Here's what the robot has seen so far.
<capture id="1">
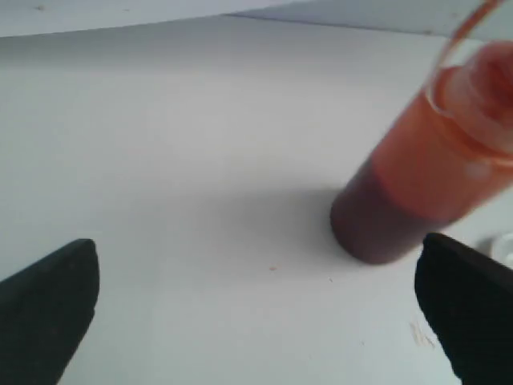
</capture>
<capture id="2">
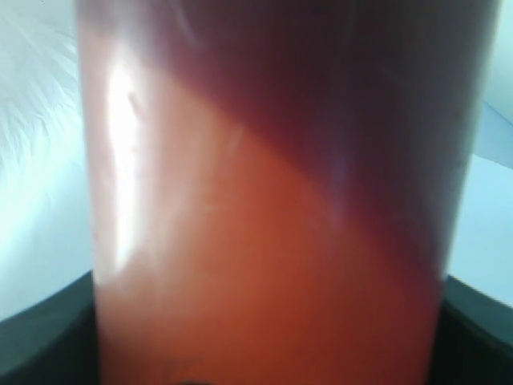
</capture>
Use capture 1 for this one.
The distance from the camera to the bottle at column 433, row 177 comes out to 0.199 m.
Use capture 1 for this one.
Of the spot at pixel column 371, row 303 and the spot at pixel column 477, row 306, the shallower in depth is the spot at pixel column 477, row 306.
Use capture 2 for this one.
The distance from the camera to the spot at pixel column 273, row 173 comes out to 0.062 m.
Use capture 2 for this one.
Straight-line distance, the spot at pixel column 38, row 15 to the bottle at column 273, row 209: 0.379 m.
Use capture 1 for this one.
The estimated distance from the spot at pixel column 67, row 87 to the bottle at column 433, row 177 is 0.307 m.
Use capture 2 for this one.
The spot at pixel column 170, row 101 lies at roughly 0.061 m from the camera.
